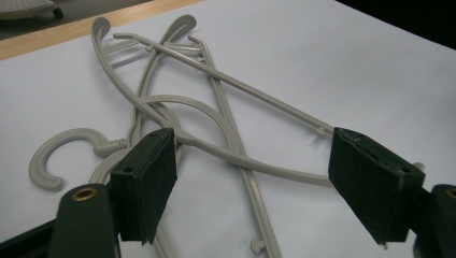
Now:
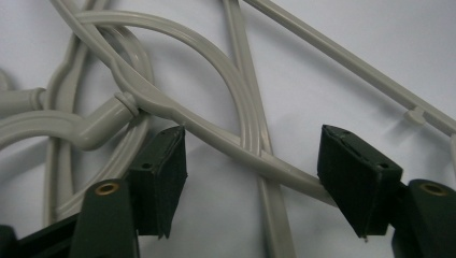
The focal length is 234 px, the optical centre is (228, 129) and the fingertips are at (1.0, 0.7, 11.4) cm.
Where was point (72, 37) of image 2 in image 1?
[134, 109]
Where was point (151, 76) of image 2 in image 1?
[178, 126]
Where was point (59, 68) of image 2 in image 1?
[130, 127]
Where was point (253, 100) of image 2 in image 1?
[233, 132]
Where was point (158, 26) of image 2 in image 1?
[178, 100]
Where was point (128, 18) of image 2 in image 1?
[162, 98]
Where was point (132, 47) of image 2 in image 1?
[166, 112]
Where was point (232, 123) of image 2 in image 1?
[224, 144]
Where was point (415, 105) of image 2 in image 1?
[319, 125]
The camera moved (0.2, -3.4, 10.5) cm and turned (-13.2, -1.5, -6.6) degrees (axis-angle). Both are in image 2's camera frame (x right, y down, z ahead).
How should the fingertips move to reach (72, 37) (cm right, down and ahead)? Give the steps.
Match in image 1: (134, 109)
Lens distortion: small
With the camera's turn undone = (134, 109) rotated by (13.2, 1.5, 6.6) degrees = (142, 42)
Disparity in x = 142 − 72 = 70 px
Pixels from centre = 142 − 228 = -86 px
Depth = (focal length × move right − pixels from centre × move ahead) ÷ disparity = (234 × 0.2 − (-86) × 10.5) ÷ 70 = (46.8 − (-903)) ÷ 70 = 949.8 ÷ 70 = 13.6 cm
Right of the camera = (x − centre x) × depth ÷ focal length = (72 − 228) × 13.6 ÷ 234 = -9.1 cm
Down from the camera = (y − centre y) × depth ÷ focal length = (37 − 129) × 13.6 ÷ 234 = -5.3 cm
From the fingertips = (right, down, depth) − fingertips = (-9.1, -5.3, 13.6) − (1.0, 0.7, 11.4) = (-10.1, -6.0, 2.2) cm
Would closing now pinch that exact spot? no
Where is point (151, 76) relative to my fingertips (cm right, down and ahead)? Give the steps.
Match in image 1: (178, 126)
Lens distortion: small
With the camera's turn undone = (178, 126) rotated by (13.2, 1.5, 6.6) degrees = (187, 66)
Disparity in x = 187 − 151 = 36 px
Pixels from centre = 187 − 228 = -41 px
Depth = (focal length × move right − pixels from centre × move ahead) ÷ disparity = (234 × 0.2 − (-41) × 10.5) ÷ 36 = (46.8 − (-430.5)) ÷ 36 = 477.3 ÷ 36 = 13.3 cm
Right of the camera = (x − centre x) × depth ÷ focal length = (151 − 228) × 13.3 ÷ 234 = -4.4 cm
Down from the camera = (y − centre y) × depth ÷ focal length = (76 − 129) × 13.3 ÷ 234 = -3.0 cm
From the fingertips = (right, down, depth) − fingertips = (-4.4, -3.0, 13.3) − (1.0, 0.7, 11.4) = (-5.4, -3.7, 1.9) cm
Would closing now pinch that exact spot? no
